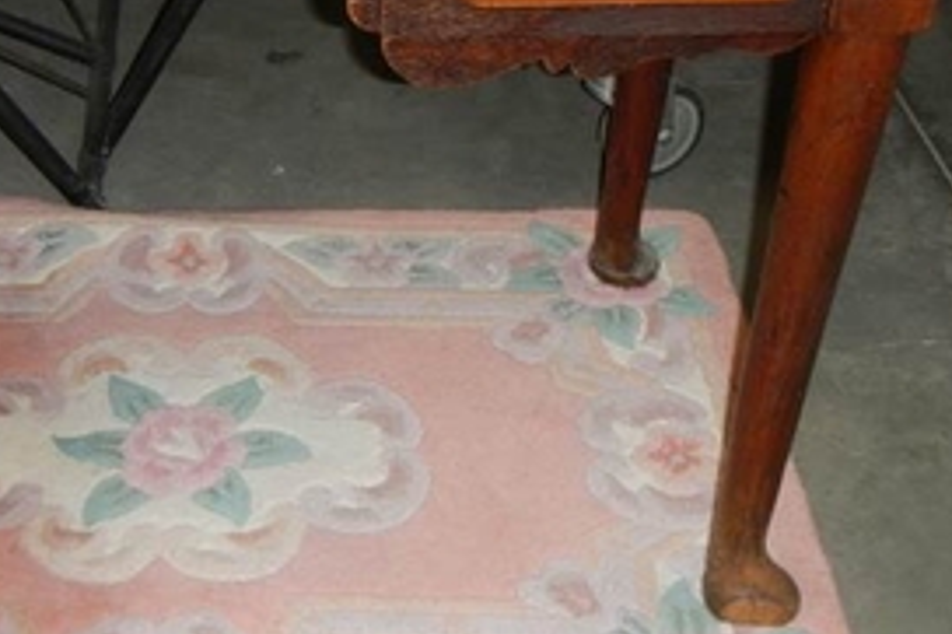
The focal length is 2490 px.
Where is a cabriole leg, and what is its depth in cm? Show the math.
Pixel: (792, 309)
Edges: (729, 618), (855, 36)
Span in pixels = √((855 − 729)² + (618 − 36)²) = 595 px
Physical span ≈ 38.1 cm
Depth = focal length × physical span ÷ span in pixels = 2490 × 38.1 ÷ 595 = 159.4 cm
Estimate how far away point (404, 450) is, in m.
1.898
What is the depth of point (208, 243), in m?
2.129
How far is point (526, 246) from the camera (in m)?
2.114
